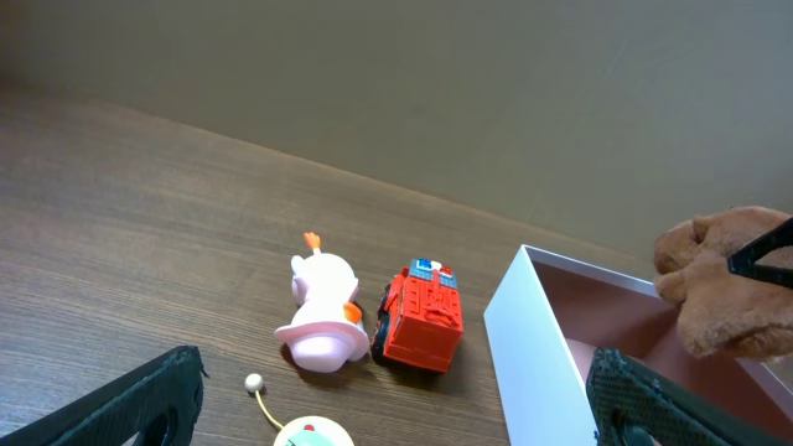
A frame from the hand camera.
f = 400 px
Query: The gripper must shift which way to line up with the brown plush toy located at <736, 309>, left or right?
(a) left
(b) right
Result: b
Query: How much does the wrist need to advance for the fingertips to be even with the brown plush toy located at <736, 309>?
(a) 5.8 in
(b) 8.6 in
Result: a
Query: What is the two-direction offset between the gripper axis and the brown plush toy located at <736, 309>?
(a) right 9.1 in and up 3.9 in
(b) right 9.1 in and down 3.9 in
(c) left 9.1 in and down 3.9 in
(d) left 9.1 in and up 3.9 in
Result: b
